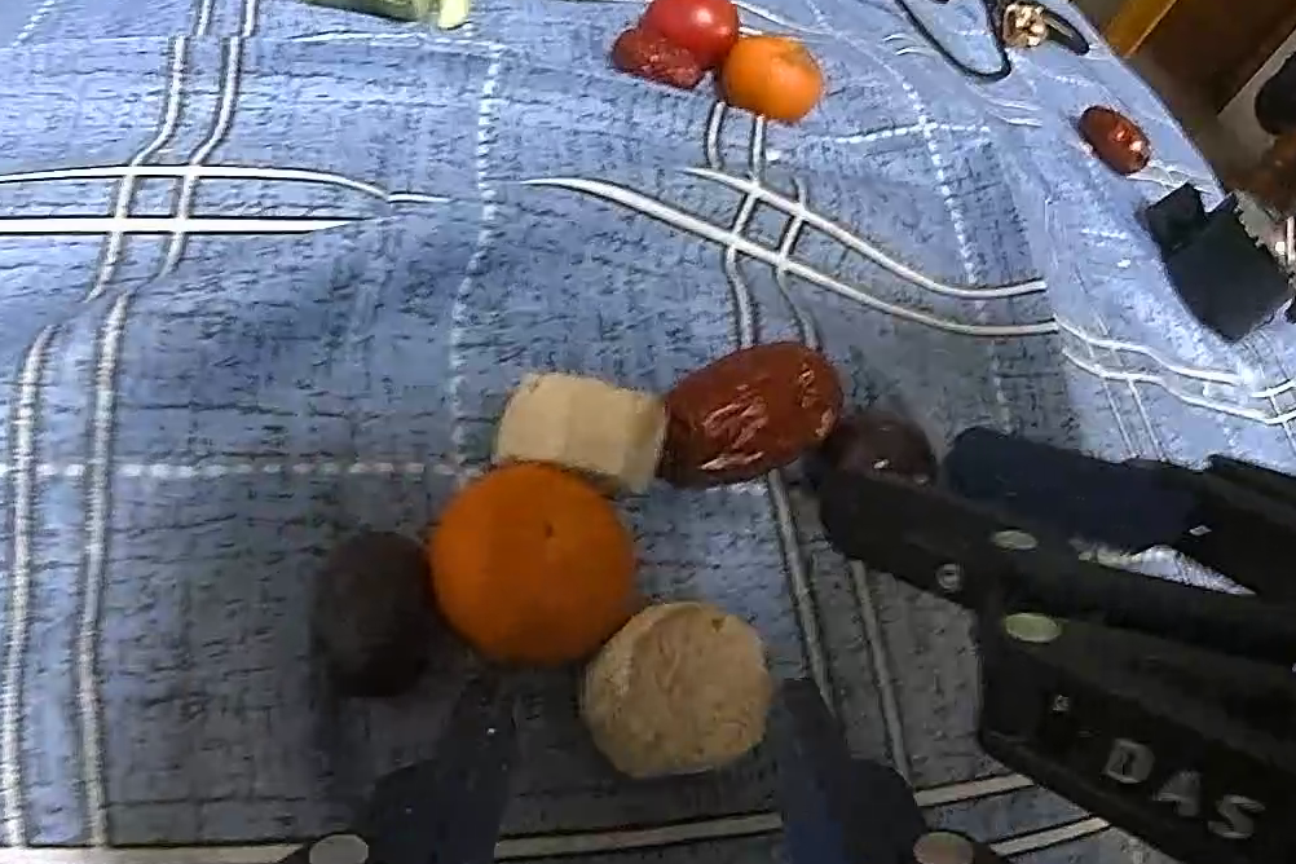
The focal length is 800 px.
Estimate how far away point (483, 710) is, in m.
0.11
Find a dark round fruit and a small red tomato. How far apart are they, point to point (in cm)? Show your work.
Dark round fruit: pixel (374, 611), depth ≈ 12.0 cm
Small red tomato: pixel (697, 21), depth ≈ 22.6 cm
Offset in the image plane ≈ 18.2 cm
Depth offset = 22.6 − 12.0 = 10.6 cm
Straight-line distance = √(offset in the image plane² + depth offset²) = √(18.2² + 10.6²) = 21.1 cm
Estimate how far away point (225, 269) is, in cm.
13.3
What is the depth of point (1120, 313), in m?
0.27
